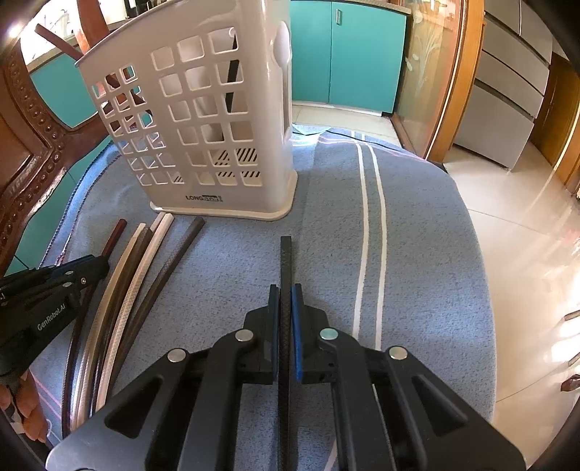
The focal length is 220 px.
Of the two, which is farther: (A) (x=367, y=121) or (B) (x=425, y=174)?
(A) (x=367, y=121)

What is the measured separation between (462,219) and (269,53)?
17.9cm

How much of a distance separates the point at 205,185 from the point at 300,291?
9.7 cm

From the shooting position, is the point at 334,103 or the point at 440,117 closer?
the point at 440,117

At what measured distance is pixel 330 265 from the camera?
0.14 meters

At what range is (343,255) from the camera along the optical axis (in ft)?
0.45

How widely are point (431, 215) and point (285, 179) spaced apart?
116mm

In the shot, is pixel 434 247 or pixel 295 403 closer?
pixel 295 403

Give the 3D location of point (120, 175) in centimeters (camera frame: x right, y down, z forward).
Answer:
(-19.3, -7.0, 20.0)

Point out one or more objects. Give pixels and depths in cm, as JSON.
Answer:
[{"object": "black chopstick", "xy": [286, 257], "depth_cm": 13.8}]

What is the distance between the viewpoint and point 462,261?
0.12m

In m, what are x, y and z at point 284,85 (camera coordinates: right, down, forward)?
(-0.001, -0.091, 0.114)

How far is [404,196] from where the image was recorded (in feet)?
0.52

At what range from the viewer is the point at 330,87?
113.0 centimetres

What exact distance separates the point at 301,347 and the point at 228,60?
12.4 cm

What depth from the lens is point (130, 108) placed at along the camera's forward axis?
0.10m

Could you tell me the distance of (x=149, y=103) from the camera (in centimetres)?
9.4

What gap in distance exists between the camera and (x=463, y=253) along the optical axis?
0.12 metres
